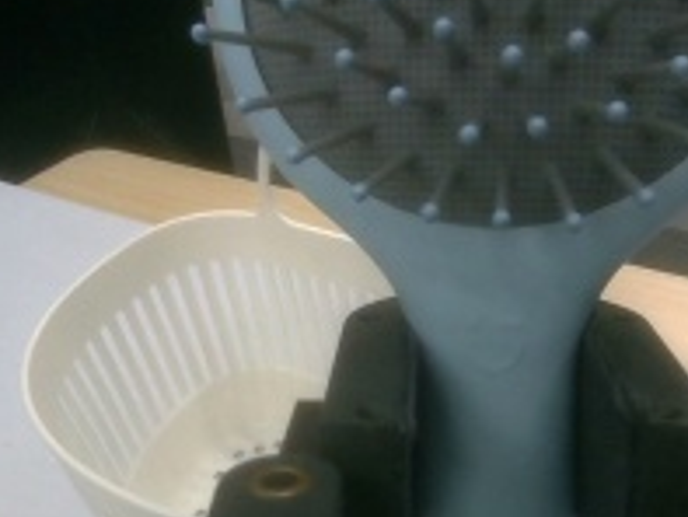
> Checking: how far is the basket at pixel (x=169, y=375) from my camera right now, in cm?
29.0 cm.
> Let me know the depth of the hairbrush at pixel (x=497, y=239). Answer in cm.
8.4 cm.
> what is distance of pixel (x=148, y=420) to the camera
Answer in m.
0.283 m.
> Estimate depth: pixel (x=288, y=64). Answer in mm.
87 mm.
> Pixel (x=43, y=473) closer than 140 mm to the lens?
No.
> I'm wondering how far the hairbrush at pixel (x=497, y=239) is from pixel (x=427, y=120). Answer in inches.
0.6 in.
